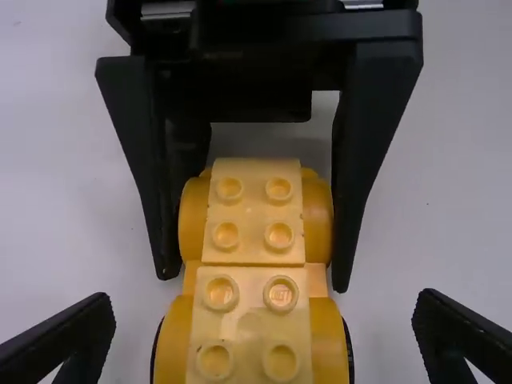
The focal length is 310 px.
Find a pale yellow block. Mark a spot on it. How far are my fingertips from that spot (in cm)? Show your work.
Where the fingertips would meet: at (264, 308), depth ~ 9.5 cm
Pale yellow block: at (250, 336), depth ~ 8.6 cm
Ahead = object depth - fingertip depth = 8.6 - 9.5 = -0.9 cm
Right of the fingertips ~ -0.4 cm
Down from the fingertips ~ 0.4 cm
Total distance = sqrt(ahead**2 + right**2 + down**2) = sqrt((-0.9)**2 + (-0.4)**2 + 0.4**2) = 1.1 cm
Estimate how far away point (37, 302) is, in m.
0.128
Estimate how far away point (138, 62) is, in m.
0.100
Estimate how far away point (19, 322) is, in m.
0.124
